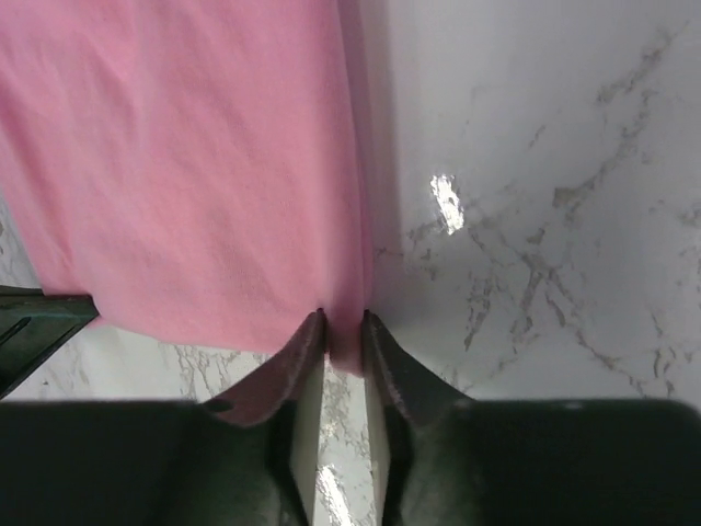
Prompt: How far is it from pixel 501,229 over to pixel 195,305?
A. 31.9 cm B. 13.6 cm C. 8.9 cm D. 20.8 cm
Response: B

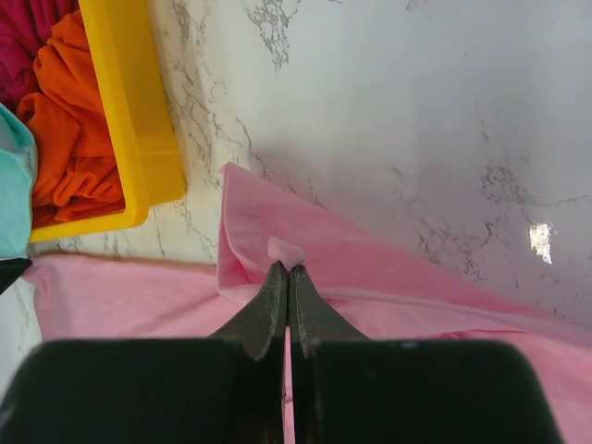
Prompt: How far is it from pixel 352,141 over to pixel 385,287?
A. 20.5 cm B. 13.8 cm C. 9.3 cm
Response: C

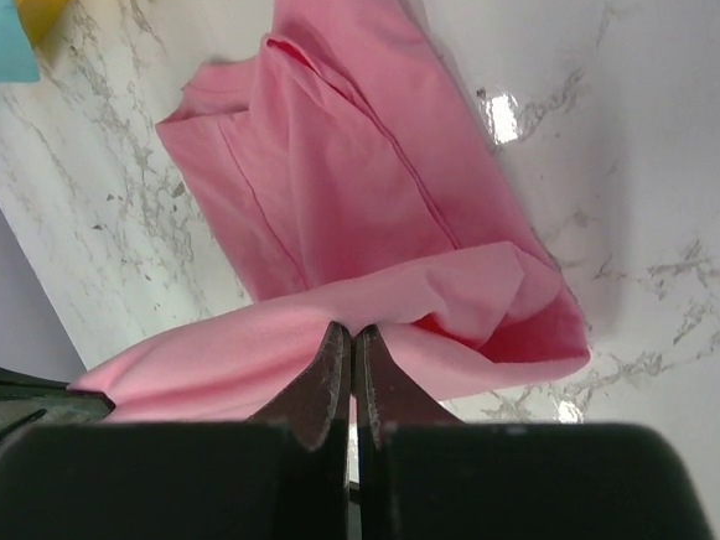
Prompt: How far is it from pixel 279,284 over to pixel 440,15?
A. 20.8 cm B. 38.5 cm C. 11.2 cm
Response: A

